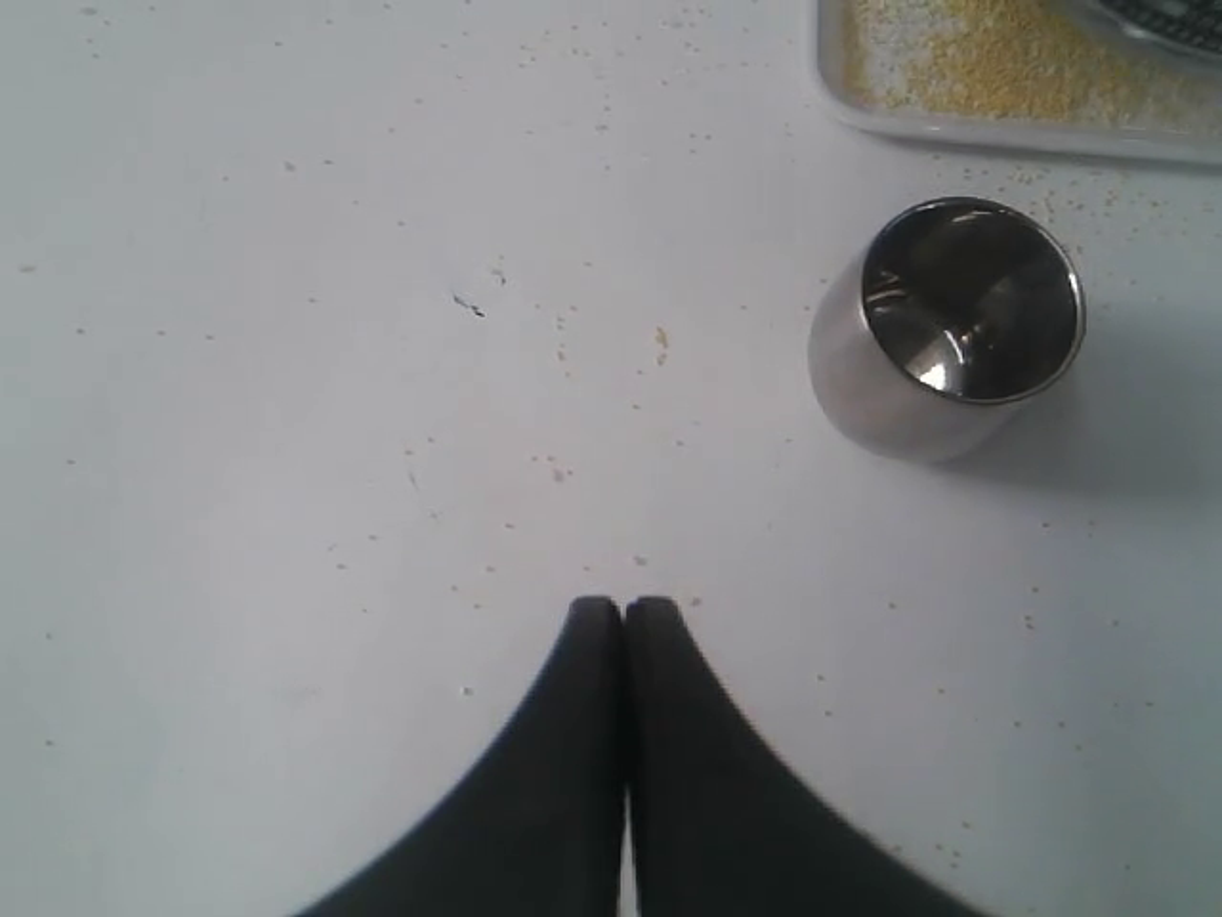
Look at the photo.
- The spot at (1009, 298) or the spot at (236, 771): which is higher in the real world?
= spot at (1009, 298)
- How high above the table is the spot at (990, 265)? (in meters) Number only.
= 0.055
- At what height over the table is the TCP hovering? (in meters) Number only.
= 0.197
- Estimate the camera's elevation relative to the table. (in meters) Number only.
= 0.321
